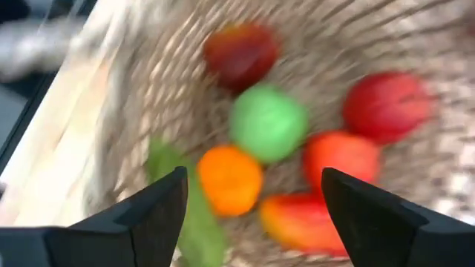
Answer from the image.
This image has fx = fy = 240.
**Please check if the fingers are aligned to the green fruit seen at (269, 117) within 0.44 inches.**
Nope

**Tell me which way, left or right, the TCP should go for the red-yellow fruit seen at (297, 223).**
right

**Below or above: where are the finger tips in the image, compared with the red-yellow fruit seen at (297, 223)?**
Above

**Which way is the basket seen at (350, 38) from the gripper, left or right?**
right

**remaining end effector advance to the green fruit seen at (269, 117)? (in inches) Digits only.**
4.9

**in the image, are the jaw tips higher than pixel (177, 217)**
Yep

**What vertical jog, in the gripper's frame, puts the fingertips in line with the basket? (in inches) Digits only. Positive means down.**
-2.6

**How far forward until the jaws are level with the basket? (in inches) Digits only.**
9.2

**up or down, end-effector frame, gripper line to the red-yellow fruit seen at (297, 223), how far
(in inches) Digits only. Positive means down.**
4.3

